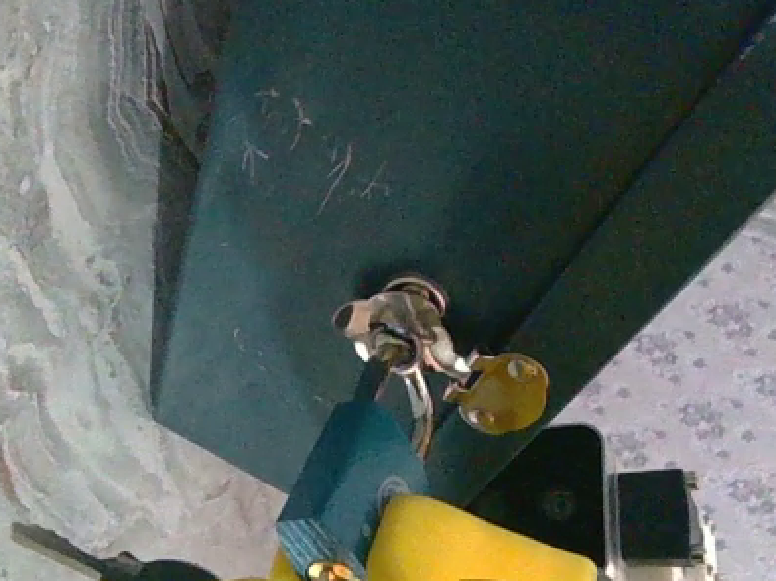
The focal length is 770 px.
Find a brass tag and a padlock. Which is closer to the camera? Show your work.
Brass tag: pixel (503, 390), depth: about 12.6 cm
Padlock: pixel (349, 473), depth: about 9.8 cm
Comparison: 9.8 < 12.6
Answer: padlock
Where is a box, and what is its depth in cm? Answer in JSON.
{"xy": [503, 75], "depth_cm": 9.6}
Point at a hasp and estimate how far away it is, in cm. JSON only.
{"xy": [394, 316], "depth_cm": 12.3}
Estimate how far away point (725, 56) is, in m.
0.084
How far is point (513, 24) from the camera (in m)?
0.092
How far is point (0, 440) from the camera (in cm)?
14.1
